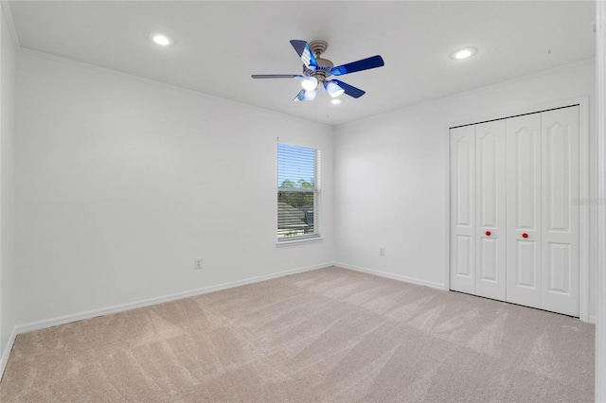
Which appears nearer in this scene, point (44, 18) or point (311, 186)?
point (44, 18)

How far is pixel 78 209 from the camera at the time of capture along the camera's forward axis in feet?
9.90

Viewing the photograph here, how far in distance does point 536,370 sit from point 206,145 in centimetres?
398

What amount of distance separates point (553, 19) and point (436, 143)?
1.91 m

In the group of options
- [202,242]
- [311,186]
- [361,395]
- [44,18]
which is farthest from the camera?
[311,186]

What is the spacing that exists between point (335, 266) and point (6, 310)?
14.1 feet

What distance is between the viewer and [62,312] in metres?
2.93

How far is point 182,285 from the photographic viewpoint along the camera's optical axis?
371 centimetres

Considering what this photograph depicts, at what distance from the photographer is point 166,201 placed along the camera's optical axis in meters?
3.59

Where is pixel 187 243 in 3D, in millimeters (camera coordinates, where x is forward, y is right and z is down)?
(3754, -1455, 533)

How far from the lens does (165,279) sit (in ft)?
11.7

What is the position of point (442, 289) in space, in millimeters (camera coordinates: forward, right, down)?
(4023, 1894, 1188)

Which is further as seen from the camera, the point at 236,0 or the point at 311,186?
the point at 311,186

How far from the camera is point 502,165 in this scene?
355 centimetres

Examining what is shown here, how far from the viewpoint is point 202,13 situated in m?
2.27

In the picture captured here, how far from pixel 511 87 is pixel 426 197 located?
1628 mm

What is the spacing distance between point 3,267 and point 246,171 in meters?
2.70

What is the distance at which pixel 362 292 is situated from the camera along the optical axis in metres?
3.91

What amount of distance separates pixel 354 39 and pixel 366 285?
124 inches

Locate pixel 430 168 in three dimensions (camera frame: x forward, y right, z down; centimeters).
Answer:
(418, 180, -46)

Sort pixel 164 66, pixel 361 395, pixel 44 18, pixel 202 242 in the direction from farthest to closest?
pixel 202 242 → pixel 164 66 → pixel 44 18 → pixel 361 395

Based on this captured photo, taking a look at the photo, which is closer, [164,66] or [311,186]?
[164,66]

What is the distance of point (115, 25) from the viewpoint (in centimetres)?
240
